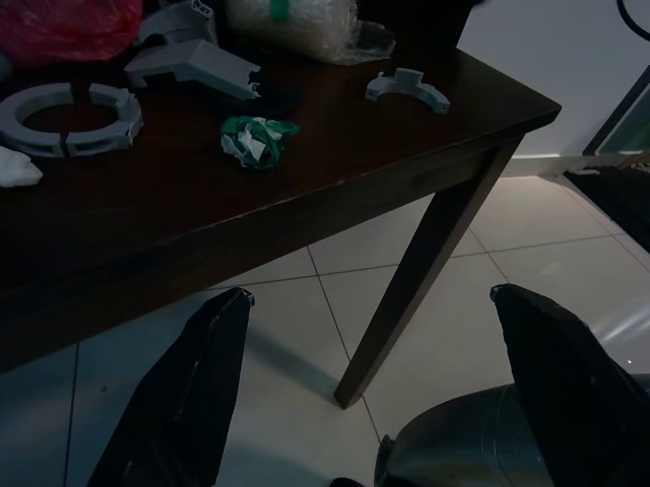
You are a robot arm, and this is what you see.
farther of the table leg near (406,285) and the green-white scrap near (256,138): the table leg
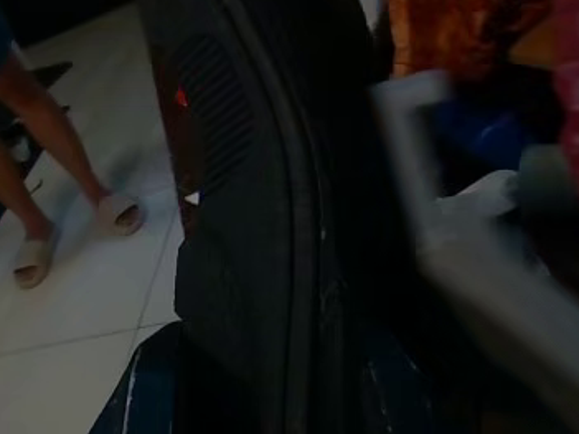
farther of the black strip near (238,152) and the spot at (409,411): the black strip near (238,152)
